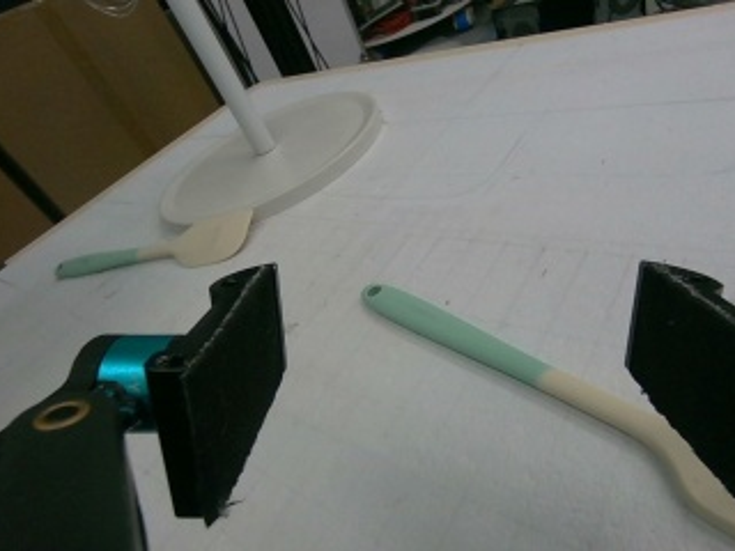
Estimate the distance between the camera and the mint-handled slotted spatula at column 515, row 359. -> approx. 18.0 centimetres
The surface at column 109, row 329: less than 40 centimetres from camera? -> yep
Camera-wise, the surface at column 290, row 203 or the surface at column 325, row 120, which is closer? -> the surface at column 290, row 203
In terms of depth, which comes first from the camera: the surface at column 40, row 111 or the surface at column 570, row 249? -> the surface at column 570, row 249
